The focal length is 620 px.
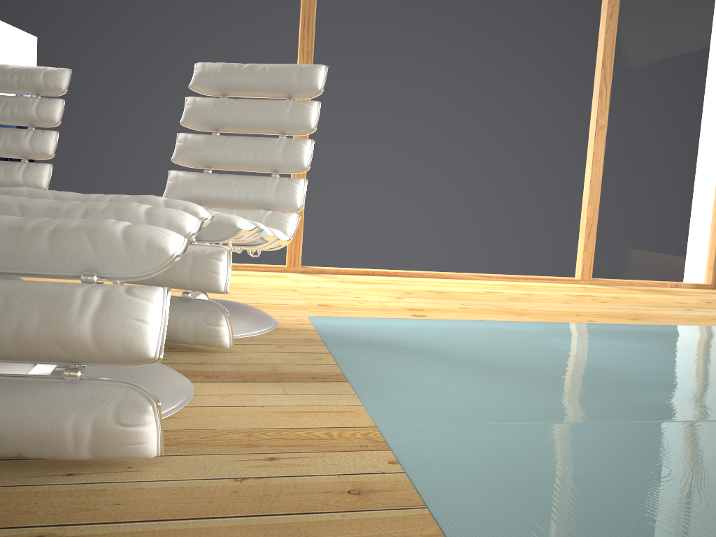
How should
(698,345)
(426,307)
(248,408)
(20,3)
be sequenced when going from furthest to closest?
(20,3) > (426,307) > (698,345) > (248,408)

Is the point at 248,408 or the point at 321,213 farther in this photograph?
the point at 321,213

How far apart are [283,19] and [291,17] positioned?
0.05m

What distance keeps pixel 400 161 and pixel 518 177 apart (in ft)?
2.51

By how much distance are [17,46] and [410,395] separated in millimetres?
2894

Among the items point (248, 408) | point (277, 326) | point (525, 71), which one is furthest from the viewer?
point (525, 71)

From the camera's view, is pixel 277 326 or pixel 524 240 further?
pixel 524 240

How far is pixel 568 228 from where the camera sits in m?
3.94

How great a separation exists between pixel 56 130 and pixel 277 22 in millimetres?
1321

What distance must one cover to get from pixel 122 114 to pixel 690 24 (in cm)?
353

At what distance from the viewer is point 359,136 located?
11.8 ft

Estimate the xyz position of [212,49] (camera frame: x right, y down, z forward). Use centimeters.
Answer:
(-79, -110, 339)

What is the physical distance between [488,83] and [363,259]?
130cm

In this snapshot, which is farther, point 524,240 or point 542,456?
point 524,240

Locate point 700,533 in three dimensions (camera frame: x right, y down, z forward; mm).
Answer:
(514, 425, 931)

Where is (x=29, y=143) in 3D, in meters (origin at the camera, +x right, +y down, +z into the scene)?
(-1.46, -0.47, 2.75)

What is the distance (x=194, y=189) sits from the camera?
232 centimetres

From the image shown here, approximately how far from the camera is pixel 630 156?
3982 millimetres

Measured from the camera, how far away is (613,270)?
13.3 ft

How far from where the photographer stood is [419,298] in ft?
9.74

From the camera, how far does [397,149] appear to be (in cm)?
366

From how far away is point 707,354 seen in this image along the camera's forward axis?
2.15 meters

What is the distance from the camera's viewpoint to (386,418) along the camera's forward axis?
132 centimetres
